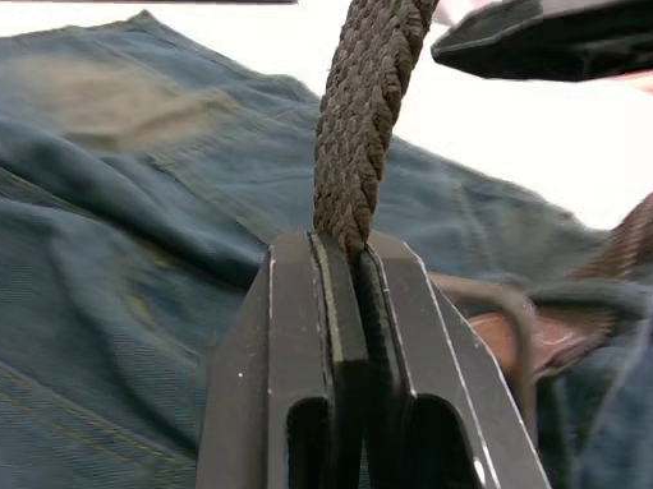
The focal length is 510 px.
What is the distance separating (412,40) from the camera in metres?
0.074

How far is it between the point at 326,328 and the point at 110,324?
129mm

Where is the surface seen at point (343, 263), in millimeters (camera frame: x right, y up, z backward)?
(2, -3, -77)

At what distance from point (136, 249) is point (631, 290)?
19.7cm

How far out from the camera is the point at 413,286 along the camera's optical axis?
0.071 m

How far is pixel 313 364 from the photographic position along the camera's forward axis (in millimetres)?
60

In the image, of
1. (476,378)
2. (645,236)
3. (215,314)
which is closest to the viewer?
(476,378)

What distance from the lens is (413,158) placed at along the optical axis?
34.7cm

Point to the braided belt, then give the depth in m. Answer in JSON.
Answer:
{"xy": [372, 91], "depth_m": 0.078}

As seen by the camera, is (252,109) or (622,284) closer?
(622,284)

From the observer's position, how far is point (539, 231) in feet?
0.925

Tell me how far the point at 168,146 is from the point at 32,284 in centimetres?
14.0

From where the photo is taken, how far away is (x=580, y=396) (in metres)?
0.179

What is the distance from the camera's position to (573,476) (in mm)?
164

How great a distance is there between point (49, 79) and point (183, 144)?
0.132 meters

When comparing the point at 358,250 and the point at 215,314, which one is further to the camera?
the point at 215,314

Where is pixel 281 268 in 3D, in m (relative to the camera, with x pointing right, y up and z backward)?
(-0.007, -0.004, -0.073)

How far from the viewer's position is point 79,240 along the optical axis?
0.195 metres
